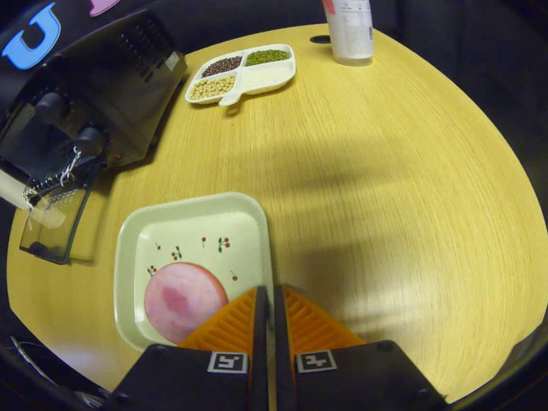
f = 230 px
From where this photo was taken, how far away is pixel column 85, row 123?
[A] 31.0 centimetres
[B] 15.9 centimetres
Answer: B
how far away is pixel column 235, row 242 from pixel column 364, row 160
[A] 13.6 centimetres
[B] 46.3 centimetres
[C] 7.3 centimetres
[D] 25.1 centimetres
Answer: A
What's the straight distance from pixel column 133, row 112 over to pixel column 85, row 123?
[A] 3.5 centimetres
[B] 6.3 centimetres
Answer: B
